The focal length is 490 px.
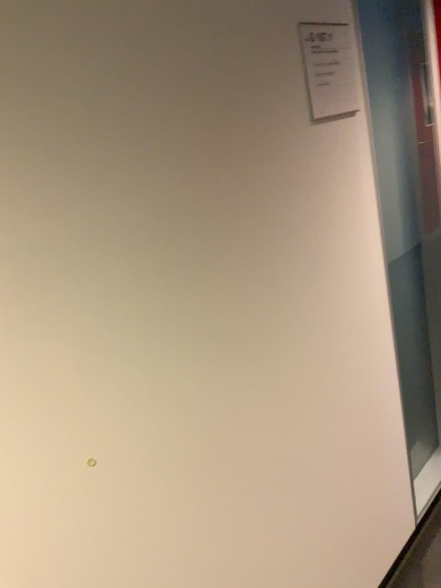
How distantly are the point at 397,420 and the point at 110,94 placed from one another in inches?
52.5

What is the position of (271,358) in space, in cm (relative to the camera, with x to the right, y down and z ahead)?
(12, 16, 111)

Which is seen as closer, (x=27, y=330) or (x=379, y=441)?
(x=27, y=330)

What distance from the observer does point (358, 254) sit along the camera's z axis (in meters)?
1.36

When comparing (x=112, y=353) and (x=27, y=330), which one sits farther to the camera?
(x=112, y=353)

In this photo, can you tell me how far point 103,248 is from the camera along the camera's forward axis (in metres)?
0.79

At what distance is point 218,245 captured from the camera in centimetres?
97

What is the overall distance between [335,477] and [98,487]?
2.53 ft

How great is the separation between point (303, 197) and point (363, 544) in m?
1.07

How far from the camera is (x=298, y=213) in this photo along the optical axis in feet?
3.79

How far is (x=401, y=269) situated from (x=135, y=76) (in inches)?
54.3

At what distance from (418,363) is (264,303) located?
42.8 inches

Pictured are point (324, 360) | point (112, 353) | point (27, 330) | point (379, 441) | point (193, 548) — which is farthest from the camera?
point (379, 441)

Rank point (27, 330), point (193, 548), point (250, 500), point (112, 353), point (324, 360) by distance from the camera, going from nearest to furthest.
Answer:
point (27, 330), point (112, 353), point (193, 548), point (250, 500), point (324, 360)

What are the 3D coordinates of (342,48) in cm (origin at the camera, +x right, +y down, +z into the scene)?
(31, -61, 124)

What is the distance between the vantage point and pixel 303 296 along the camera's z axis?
46.6 inches

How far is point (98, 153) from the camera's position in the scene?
771 mm

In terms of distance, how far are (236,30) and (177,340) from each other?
2.05 feet

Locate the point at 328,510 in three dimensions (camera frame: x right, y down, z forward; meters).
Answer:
(0.30, 0.60, 1.32)

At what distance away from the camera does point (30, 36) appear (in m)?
0.69

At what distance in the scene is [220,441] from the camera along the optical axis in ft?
3.29

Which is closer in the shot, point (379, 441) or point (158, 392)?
point (158, 392)

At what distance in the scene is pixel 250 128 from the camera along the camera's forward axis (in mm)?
1019
